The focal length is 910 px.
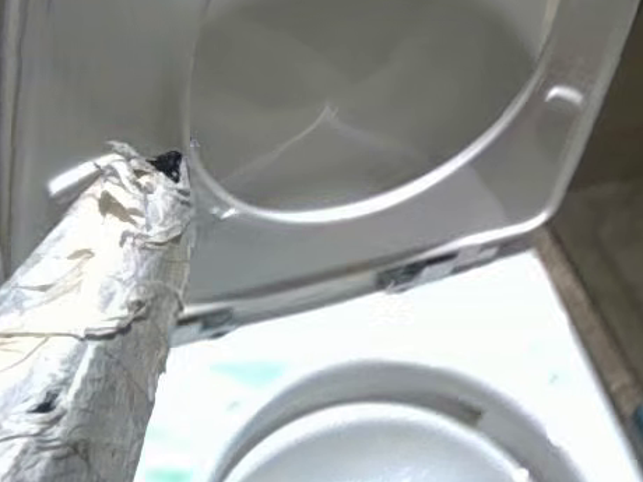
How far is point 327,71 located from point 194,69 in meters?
0.074

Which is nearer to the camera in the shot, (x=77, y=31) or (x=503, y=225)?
(x=77, y=31)

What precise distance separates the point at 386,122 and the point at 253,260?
133 mm

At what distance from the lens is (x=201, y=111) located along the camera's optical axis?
0.498 m

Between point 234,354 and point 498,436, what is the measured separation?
22.2 centimetres

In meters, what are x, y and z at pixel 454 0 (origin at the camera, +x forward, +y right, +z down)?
(0.491, 0.073, -0.132)

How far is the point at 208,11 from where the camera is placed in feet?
1.468

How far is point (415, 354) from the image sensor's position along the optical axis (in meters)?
0.687

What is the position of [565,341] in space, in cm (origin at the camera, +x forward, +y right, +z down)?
(71.0, 19.5, 8.2)

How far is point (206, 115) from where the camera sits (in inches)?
19.76

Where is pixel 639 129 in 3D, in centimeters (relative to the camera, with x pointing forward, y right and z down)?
(125.9, 45.9, -16.1)

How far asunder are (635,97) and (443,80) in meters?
0.736

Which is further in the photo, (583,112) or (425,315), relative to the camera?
(425,315)

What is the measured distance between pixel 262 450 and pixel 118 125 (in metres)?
0.310

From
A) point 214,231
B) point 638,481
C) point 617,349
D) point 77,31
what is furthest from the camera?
point 617,349

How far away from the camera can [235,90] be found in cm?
49.4

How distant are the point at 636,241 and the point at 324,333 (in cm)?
78.3

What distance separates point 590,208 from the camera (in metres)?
1.328

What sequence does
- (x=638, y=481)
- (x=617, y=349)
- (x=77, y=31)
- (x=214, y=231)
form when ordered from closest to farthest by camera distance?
1. (x=77, y=31)
2. (x=214, y=231)
3. (x=638, y=481)
4. (x=617, y=349)

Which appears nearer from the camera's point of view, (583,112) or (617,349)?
(583,112)

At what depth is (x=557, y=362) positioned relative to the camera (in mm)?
703

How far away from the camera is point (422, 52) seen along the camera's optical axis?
0.517 meters

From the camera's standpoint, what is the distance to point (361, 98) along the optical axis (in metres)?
0.533
